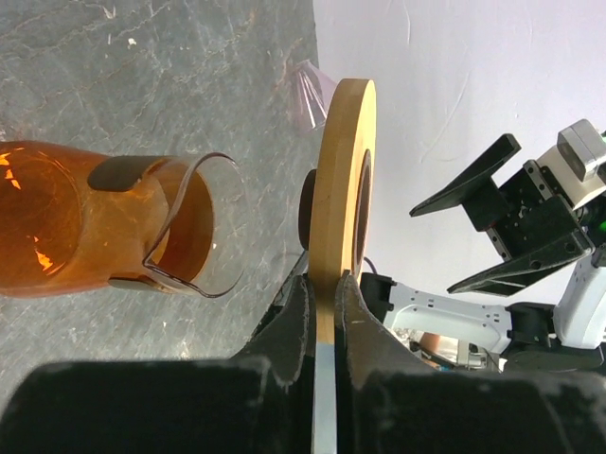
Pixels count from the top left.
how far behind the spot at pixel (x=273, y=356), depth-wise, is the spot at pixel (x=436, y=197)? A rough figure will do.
by 34 cm
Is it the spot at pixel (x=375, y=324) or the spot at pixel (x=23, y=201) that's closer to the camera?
the spot at pixel (x=375, y=324)
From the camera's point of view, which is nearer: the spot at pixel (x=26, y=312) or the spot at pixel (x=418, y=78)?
The spot at pixel (x=26, y=312).
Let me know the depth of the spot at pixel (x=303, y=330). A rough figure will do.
9 cm from the camera.
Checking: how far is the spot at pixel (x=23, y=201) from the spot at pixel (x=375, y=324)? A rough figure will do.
I get 24 cm.
